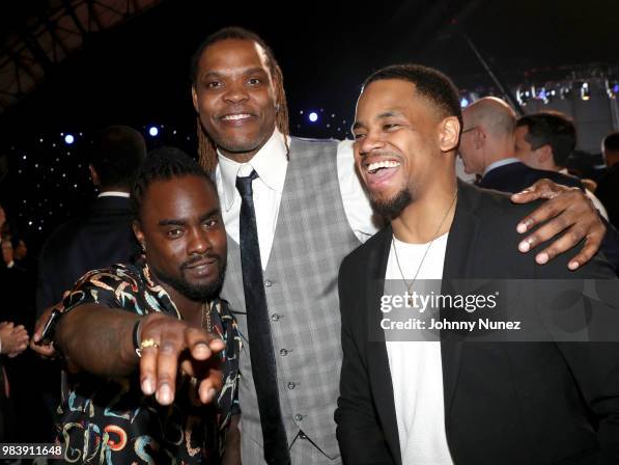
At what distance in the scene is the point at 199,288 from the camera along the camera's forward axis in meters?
1.81

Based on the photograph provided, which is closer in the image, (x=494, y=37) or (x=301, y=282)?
(x=301, y=282)

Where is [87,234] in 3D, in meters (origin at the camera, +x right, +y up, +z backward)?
(-1.12, -0.01, -2.79)

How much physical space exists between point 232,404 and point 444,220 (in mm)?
997

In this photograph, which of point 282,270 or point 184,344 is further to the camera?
point 282,270

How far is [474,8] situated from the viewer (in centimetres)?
791

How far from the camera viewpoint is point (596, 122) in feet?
54.6

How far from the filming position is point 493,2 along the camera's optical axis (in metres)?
8.77

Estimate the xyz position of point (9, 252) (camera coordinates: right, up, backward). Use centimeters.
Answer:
(-251, -17, -466)

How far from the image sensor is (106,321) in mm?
1253

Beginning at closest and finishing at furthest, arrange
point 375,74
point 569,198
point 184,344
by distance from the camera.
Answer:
point 184,344, point 569,198, point 375,74

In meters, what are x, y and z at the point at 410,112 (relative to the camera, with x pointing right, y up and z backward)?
(0.30, 0.36, -1.65)

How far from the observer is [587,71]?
11827 mm

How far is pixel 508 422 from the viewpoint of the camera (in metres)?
1.37

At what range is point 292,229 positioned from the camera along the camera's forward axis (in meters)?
1.92

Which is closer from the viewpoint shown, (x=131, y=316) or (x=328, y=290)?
(x=131, y=316)

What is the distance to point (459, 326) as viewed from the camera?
1476 millimetres

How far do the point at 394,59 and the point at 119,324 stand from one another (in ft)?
23.9

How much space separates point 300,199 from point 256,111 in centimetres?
36

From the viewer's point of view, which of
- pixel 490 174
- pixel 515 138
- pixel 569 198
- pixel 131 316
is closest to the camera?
pixel 131 316

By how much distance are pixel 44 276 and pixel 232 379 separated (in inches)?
55.6

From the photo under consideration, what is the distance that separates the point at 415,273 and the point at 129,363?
2.81ft

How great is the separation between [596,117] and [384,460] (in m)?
17.7
